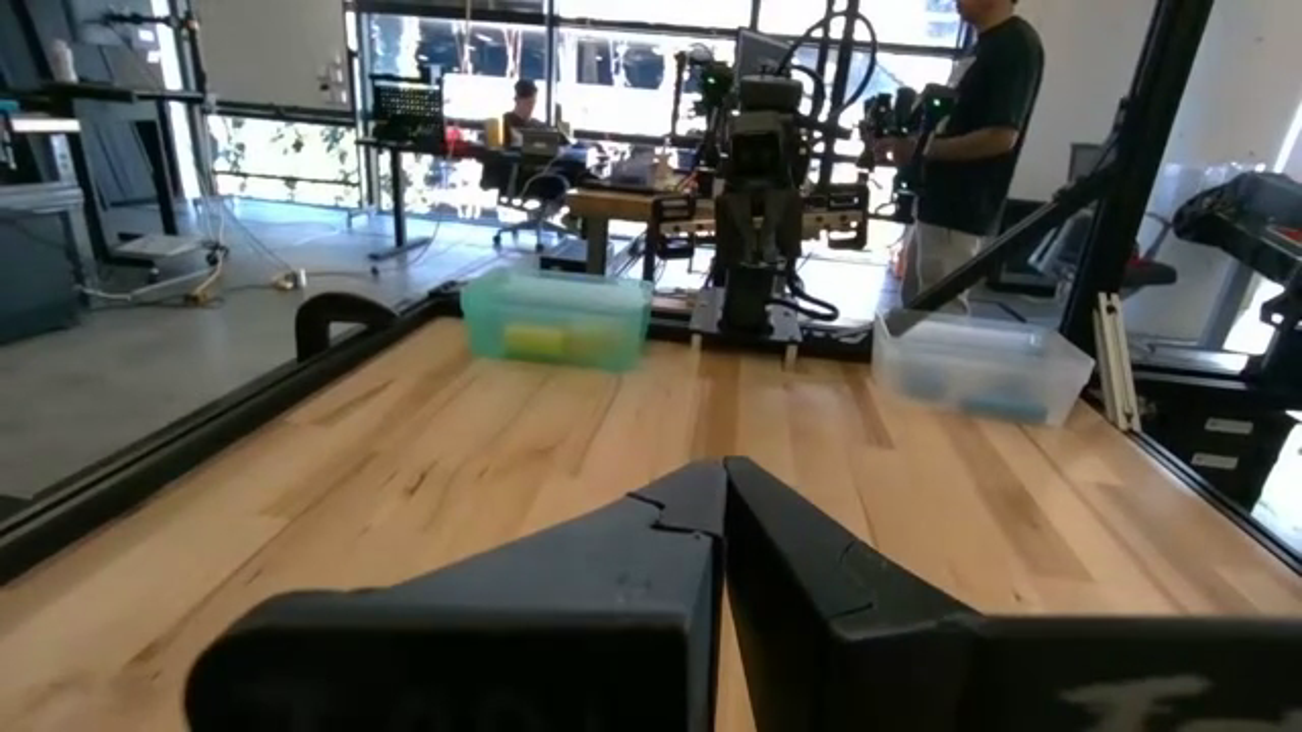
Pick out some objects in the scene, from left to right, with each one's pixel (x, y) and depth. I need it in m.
black storage box: [43, 245]; 2.726 m
black standing desk: [395, 151]; 4.154 m
wooden workbench: [428, 456]; 0.472 m
yellow block: [521, 340]; 0.660 m
black office chair: [538, 192]; 3.684 m
clear plastic bin: [548, 318]; 0.651 m
computer monitor: [548, 143]; 3.684 m
yellow block: [588, 342]; 0.656 m
wooden workbench: [597, 210]; 1.963 m
clear plastic bin: [987, 369]; 0.613 m

